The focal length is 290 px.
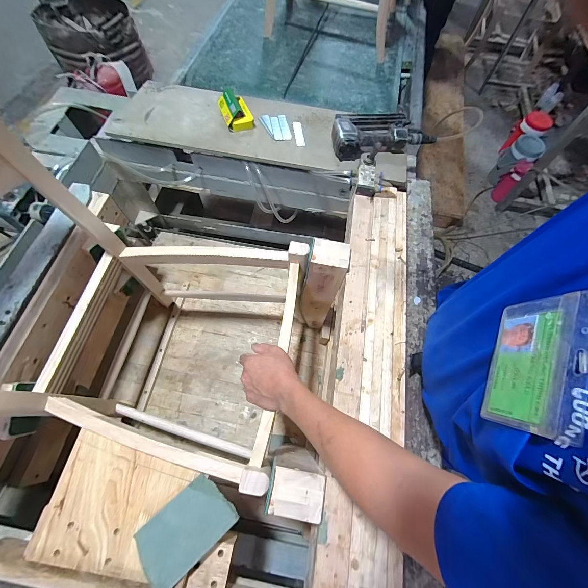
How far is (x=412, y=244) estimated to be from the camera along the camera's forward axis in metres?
0.650

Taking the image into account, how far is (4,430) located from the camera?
1.637 ft

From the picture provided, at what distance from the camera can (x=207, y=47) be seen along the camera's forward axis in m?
1.188

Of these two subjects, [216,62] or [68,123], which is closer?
[68,123]

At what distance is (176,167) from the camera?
0.873m

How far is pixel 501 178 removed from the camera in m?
1.665

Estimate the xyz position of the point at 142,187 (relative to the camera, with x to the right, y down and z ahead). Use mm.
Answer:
(-542, -382, 1019)

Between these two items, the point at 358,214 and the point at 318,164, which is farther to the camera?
the point at 318,164

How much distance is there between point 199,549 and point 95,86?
5.962ft

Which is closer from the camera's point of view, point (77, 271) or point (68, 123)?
point (77, 271)

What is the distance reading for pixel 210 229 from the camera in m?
1.163

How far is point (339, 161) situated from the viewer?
0.763 m

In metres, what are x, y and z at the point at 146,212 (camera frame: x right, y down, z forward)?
(-0.570, -0.314, 1.104)

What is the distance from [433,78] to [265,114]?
1825 mm

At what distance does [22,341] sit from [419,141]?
3.387 feet

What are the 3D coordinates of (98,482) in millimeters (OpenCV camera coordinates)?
(-321, 310, 480)

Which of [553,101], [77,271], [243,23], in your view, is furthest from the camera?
[553,101]

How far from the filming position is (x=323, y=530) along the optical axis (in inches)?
17.20

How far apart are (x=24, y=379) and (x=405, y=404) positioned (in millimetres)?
714

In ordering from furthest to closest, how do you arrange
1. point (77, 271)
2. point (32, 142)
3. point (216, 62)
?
point (216, 62)
point (32, 142)
point (77, 271)

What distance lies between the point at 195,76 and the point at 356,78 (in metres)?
0.632

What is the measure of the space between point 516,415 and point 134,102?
1.151 meters

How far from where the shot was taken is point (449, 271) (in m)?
1.568
